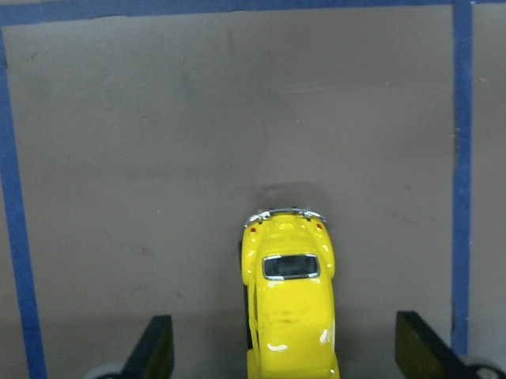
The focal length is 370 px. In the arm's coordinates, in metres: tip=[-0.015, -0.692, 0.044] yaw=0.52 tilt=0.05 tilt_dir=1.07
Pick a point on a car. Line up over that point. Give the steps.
Car: pixel (288, 317)
Spot straight below the gripper: (280, 319)
Error right in the picture: about 0.004 m
Error up in the picture: about 0.000 m
Picture right, in the arm's axes = (cos(yaw), sin(yaw)) = (cos(0.52), sin(0.52)) = (0.868, 0.497)
Picture up, in the arm's axes = (-sin(yaw), cos(yaw)) = (-0.497, 0.868)
Move = error right * picture right + error up * picture up = 0.004 * (0.868, 0.497) + 0.000 * (-0.497, 0.868) = (0.003, 0.002) m
Goal = tip + move = (-0.015, -0.692) + (0.003, 0.002) = (-0.012, -0.690) m
Distance to move = sqrt(0.003^2 + 0.002^2) = 0.004 m
Lined up to begin with (within 0.02 m)? 0.004 < 0.02, so yes
